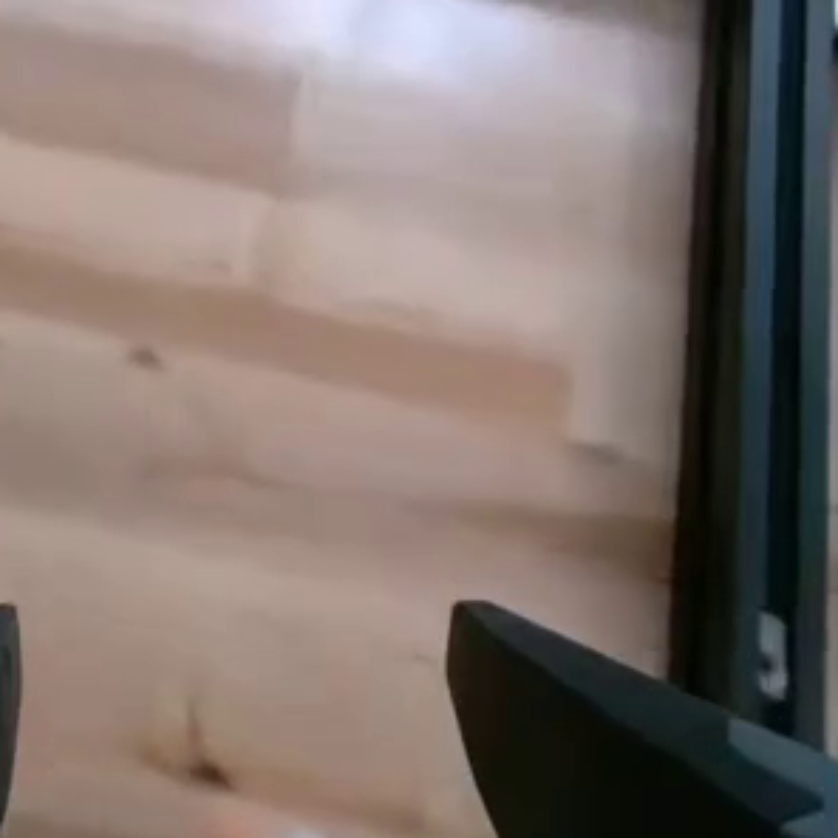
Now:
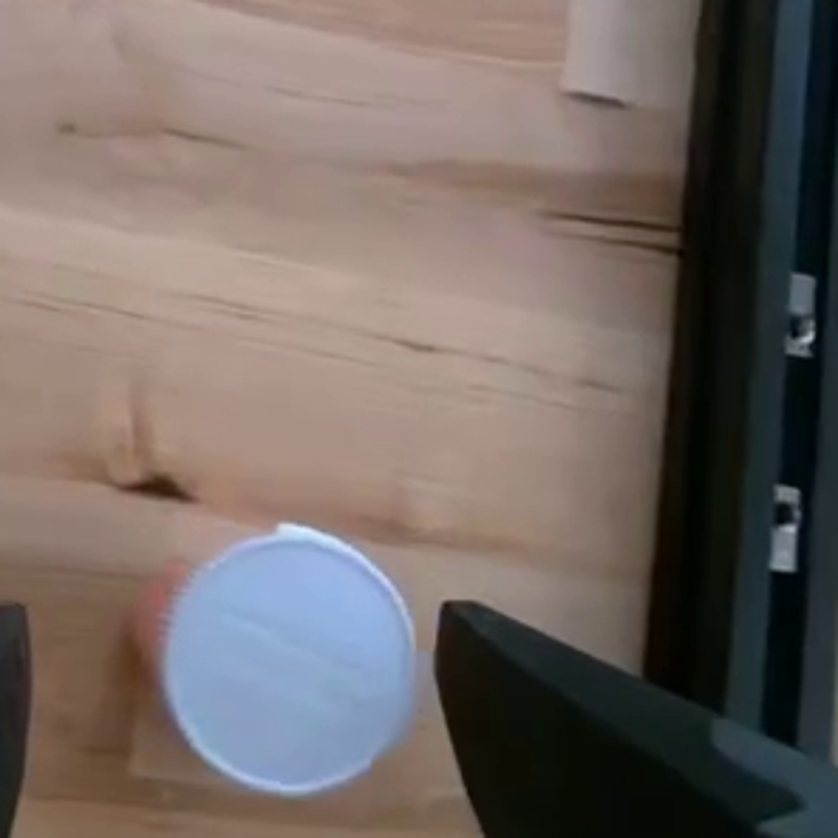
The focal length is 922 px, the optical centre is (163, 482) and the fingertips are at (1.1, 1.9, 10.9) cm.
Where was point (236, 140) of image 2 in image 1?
[285, 482]
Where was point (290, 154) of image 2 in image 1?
[330, 494]
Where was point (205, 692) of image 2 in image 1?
out of view
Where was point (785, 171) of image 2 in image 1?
[754, 518]
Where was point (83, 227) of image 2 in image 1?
[158, 551]
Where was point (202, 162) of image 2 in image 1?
[256, 500]
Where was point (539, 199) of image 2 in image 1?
[545, 535]
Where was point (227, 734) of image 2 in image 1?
out of view
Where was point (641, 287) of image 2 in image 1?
[638, 611]
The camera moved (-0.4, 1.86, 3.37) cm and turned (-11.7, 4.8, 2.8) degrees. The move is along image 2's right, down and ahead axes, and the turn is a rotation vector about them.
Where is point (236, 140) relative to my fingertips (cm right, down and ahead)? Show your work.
Same point in image 1: (285, 482)
Lens distortion: small
With the camera's turn undone = (285, 482) rotated by (11.7, -4.8, -2.8) degrees = (204, 288)
Parallax in y = 288 − 140 = 148 px
Pixels from centre = 288 − 482 = -194 px
Depth = (focal length × move down − pixels from centre × move ahead) / parallax = (922 × 1.86 − (-194) × 3.37) / 148 = (1714.92 − (-653.78)) / 148 = 2368.7 / 148 = 16.0 cm
Right of the camera = (x − centre x) × depth / focal length = (236 − 163) × 16.0 / 922 = 1.3 cm
Down from the camera = (y − centre y) × depth / focal length = (140 − 482) × 16.0 / 922 = -5.9 cm
From the fingertips = (right, down, depth) − fingertips = (1.3, -5.9, 16.0) − (1.1, 1.9, 10.9) = (0.2, -7.8, 5.1) cm
Would the fingertips close on that exact spot? no
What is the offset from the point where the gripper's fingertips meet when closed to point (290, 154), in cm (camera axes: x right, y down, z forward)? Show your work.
Same point in image 1: (330, 494)
Lens distortion: small
With the camera's turn undone = (330, 494) rotated by (11.7, -4.8, -2.8) degrees = (249, 298)
Parallax in y = 298 − 154 = 144 px
Pixels from centre = 298 − 482 = -184 px
Depth = (focal length × move down − pixels from centre × move ahead) / parallax = (922 × 1.86 − (-184) × 3.37) / 144 = (1714.92 − (-620.08)) / 144 = 2335 / 144 = 16.2 cm
Right of the camera = (x − centre x) × depth / focal length = (290 − 163) × 16.2 / 922 = 2.2 cm
Down from the camera = (y − centre y) × depth / focal length = (154 − 482) × 16.2 / 922 = -5.8 cm
From the fingertips = (right, down, depth) − fingertips = (2.2, -5.8, 16.2) − (1.1, 1.9, 10.9) = (1.1, -7.7, 5.3) cm
Would the fingertips close on that exact spot? no
